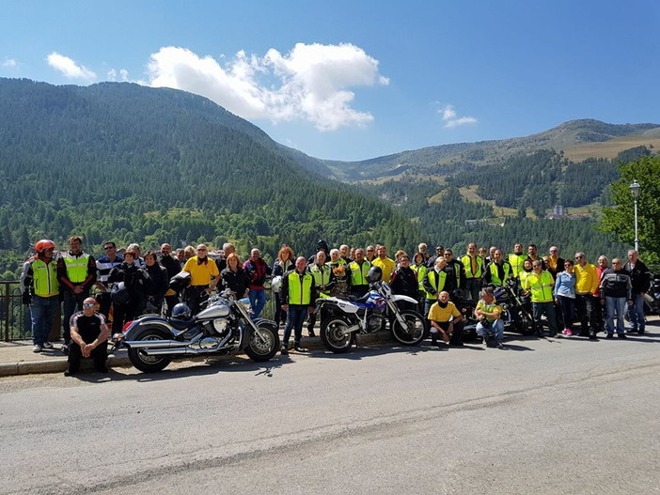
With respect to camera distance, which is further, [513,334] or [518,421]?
[513,334]

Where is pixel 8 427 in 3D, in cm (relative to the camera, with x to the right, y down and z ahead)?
(-329, 185, 506)

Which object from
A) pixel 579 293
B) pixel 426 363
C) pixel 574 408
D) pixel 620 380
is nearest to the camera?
pixel 574 408

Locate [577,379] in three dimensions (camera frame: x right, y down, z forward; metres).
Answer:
(3.53, 1.89, 7.05)

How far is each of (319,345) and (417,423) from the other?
4.86 meters

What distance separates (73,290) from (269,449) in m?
5.62

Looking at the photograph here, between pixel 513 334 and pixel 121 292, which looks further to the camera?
pixel 513 334

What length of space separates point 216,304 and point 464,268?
20.7 ft

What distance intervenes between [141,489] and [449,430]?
2888mm

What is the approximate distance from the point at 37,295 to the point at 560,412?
26.5 ft

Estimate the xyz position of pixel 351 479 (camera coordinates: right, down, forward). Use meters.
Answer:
(0.16, 1.81, 3.84)

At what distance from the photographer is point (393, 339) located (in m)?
10.5

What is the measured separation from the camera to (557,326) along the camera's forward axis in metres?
11.6

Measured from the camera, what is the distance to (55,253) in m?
8.87

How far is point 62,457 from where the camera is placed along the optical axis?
4.27 m

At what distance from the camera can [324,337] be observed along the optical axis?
9.27 meters

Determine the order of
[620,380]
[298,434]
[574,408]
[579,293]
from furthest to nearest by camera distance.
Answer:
[579,293] → [620,380] → [574,408] → [298,434]

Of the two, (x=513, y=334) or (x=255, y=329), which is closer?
(x=255, y=329)

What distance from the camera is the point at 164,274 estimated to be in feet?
29.9

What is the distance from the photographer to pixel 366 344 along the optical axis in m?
10.3

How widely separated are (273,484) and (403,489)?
988 mm

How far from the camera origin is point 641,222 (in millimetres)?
31953

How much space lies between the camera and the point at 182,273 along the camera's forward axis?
9086mm
